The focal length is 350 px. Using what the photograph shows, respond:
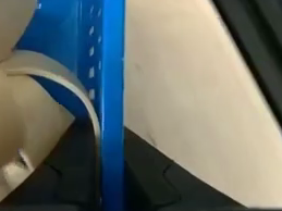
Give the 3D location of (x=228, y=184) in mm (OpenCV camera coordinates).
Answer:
(31, 29, 143)

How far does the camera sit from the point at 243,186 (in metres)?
0.14

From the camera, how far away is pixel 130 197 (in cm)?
7.4

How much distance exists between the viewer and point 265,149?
0.15 meters

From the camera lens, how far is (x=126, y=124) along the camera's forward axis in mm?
140

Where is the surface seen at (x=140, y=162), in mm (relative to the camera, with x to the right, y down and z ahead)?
(-1, 12, 77)

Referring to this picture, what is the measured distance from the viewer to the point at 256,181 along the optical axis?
0.474 ft

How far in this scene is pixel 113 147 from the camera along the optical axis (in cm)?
7.7

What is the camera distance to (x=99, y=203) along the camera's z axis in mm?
77

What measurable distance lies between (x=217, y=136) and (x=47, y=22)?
81mm

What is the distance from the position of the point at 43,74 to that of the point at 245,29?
84 millimetres

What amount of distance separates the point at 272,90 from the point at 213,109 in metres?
0.02

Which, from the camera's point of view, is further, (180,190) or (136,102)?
(136,102)

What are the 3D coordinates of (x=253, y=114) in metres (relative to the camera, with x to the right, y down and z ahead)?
(0.041, 0.003, 0.147)

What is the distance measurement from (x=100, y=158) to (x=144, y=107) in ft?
0.21

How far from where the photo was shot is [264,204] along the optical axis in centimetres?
14.4

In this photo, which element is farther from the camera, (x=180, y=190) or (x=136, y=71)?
(x=136, y=71)

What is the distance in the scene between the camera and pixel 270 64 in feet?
0.49

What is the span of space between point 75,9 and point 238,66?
6.8cm

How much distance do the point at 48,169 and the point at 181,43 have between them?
0.299 ft

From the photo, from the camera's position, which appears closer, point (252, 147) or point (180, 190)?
point (180, 190)
